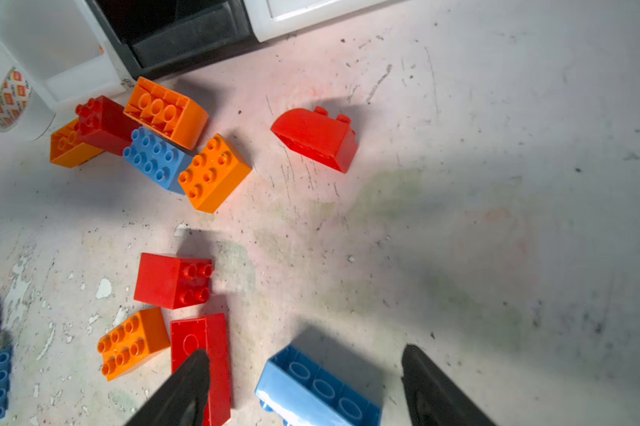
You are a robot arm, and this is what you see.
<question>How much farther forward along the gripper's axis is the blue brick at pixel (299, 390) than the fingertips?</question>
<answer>around 1.9 cm</answer>
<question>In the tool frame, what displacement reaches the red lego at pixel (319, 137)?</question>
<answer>right 1.1 cm; up 5.6 cm; forward 9.3 cm</answer>
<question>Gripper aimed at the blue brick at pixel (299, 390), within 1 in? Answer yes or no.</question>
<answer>no</answer>
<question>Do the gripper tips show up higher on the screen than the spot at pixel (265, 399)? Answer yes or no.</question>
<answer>yes</answer>
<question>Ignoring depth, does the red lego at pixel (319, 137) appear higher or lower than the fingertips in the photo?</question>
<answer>higher</answer>
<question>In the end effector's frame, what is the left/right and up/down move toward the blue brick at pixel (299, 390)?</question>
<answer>left 0.1 cm; down 5.1 cm</answer>
